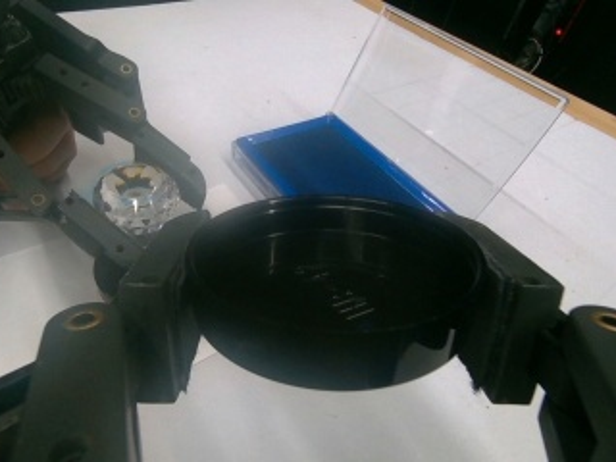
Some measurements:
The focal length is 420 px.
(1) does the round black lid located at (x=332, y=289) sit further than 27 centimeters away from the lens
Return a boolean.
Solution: False
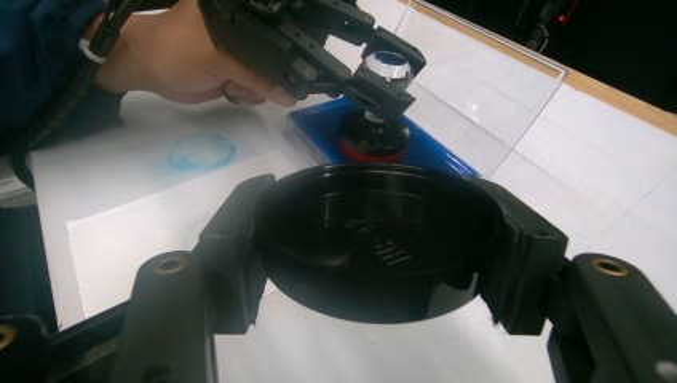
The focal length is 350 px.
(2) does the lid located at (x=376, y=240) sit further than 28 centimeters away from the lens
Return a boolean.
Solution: False
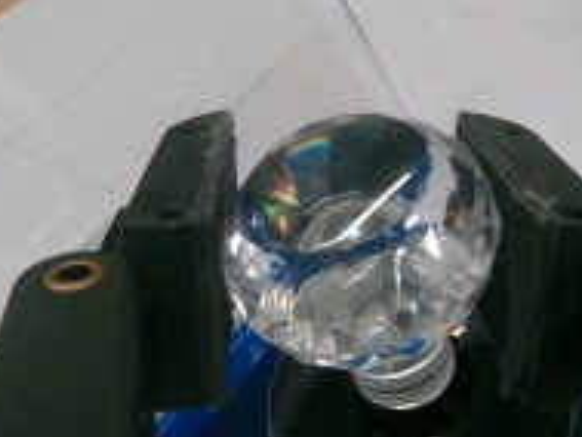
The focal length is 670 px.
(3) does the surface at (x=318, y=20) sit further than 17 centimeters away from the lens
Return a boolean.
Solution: True
